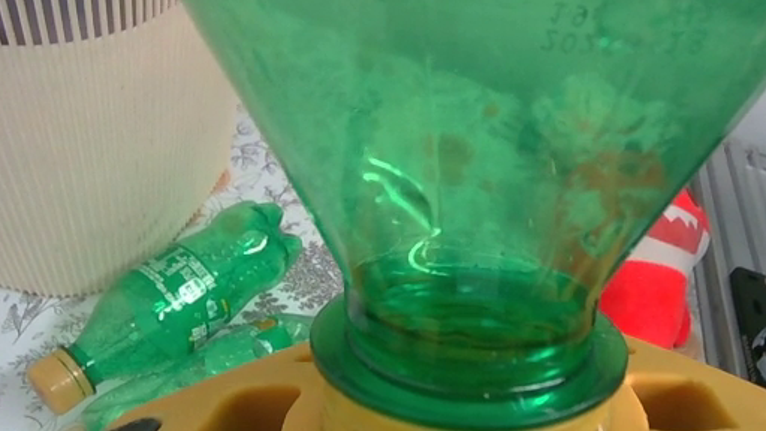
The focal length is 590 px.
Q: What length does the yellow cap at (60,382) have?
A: I make the yellow cap at (60,382) about 29 millimetres.
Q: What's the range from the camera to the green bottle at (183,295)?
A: The camera is 330 millimetres from the green bottle at (183,295).
